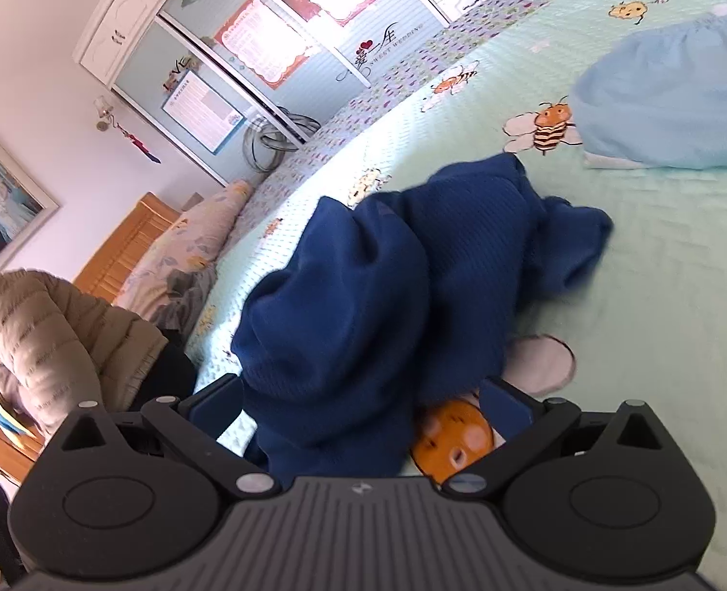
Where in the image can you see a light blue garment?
(668,107)

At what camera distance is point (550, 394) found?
0.182m

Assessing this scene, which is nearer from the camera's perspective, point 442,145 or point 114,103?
point 442,145

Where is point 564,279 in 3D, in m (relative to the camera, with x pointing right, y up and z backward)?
(0.119, 0.009, -0.191)

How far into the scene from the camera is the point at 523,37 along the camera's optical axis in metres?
0.529

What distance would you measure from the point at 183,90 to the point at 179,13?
627 millimetres

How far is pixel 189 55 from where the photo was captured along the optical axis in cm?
195.1

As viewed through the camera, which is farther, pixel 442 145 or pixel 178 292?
pixel 178 292

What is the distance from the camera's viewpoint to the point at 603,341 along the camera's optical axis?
0.174m

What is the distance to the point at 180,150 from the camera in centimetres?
246.3

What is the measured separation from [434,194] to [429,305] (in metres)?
0.073

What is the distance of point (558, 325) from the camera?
203 mm

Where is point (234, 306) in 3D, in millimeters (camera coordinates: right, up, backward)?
(-280, -25, -753)

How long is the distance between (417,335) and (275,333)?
94 millimetres

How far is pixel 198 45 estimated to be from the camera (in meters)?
1.911

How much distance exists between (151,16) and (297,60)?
1237 millimetres

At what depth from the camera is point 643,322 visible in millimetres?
159

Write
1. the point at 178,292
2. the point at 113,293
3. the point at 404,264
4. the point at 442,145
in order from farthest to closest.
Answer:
the point at 113,293
the point at 178,292
the point at 442,145
the point at 404,264

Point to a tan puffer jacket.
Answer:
(48, 345)
